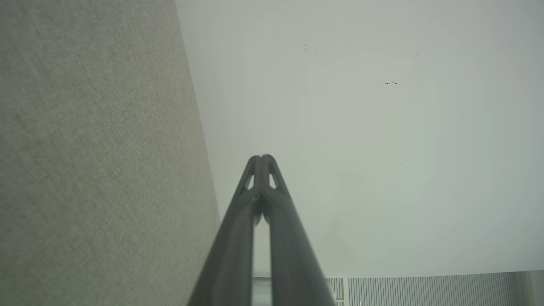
Which one is closer to the lens, the surface at (x=224, y=100) or the surface at (x=480, y=186), in this image?
Options: the surface at (x=224, y=100) | the surface at (x=480, y=186)
the surface at (x=224, y=100)
Which one is closer to the lens, the surface at (x=294, y=29) or the surface at (x=414, y=165), in this image?
Options: the surface at (x=414, y=165) | the surface at (x=294, y=29)
the surface at (x=294, y=29)
Which one is closer to the lens, the surface at (x=311, y=120) or the surface at (x=214, y=45), in this image?
Options: the surface at (x=214, y=45) | the surface at (x=311, y=120)
the surface at (x=214, y=45)
What is the depth value of the surface at (x=365, y=146)?
Options: 150.4 centimeters | 72.2 centimeters
72.2 centimeters
